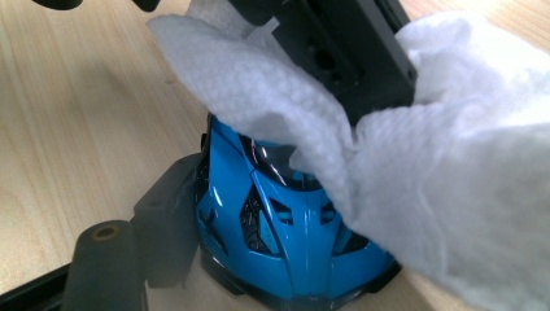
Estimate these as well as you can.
Prompt: closer one? the small blue toy car @ (286,239) / the surface at (79,172)
Response: small blue toy car @ (286,239)

Prompt: How far into the scene is the surface at (223,252), counting from the camera? Use cm.
Response: 7.5

Prompt: What's the depth to the surface at (410,285)? Use cm.
Response: 9.5

Prompt: Say which is more distant from the camera: the surface at (127,152) or the surface at (476,60).
Response: surface at (127,152)

